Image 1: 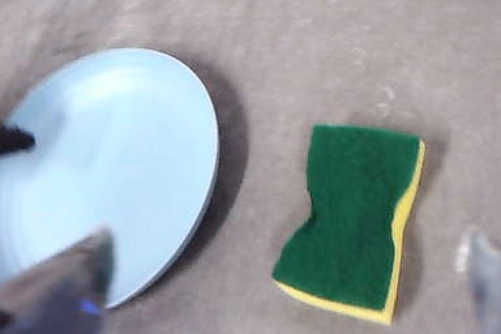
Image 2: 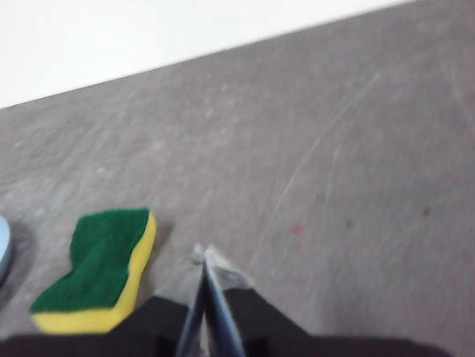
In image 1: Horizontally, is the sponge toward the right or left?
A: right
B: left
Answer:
A
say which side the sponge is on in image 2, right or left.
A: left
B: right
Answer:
A
